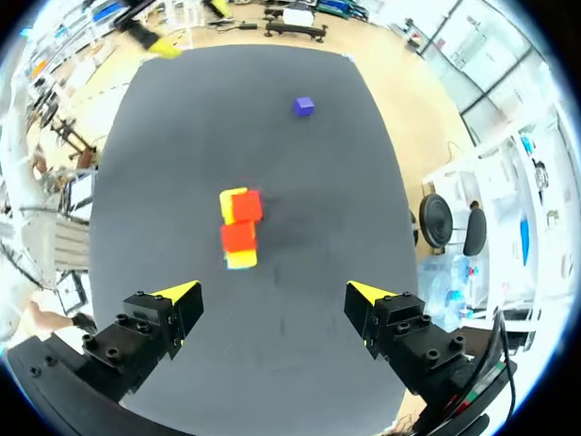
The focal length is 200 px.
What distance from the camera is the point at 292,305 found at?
0.300 meters

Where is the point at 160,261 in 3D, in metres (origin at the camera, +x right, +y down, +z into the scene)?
(-0.213, 0.073, 0.273)

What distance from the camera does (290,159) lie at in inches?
13.84

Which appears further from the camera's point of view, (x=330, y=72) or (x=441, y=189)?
(x=441, y=189)

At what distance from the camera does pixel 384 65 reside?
63.65 inches

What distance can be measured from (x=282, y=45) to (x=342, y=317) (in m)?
0.709

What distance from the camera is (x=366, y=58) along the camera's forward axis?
157.4cm

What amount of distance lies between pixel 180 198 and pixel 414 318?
0.345 m

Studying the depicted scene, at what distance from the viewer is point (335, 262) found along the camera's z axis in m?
0.328

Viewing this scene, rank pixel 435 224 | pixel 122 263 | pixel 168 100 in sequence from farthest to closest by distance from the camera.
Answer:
pixel 435 224, pixel 168 100, pixel 122 263

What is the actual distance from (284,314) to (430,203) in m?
1.001

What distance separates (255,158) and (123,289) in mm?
346

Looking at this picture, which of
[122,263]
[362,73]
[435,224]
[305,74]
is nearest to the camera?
[122,263]

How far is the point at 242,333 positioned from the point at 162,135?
40.0 centimetres

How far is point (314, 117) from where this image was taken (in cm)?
38.4

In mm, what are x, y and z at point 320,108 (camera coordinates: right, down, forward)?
(69, -242, 392)

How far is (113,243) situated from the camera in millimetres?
256

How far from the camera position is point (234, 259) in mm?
216

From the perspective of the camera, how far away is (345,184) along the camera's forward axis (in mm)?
361

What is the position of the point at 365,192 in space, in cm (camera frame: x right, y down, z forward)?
(14.7, -4.9, 36.7)

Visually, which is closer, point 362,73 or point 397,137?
point 397,137

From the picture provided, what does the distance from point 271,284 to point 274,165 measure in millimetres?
204

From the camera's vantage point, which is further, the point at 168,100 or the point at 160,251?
the point at 168,100
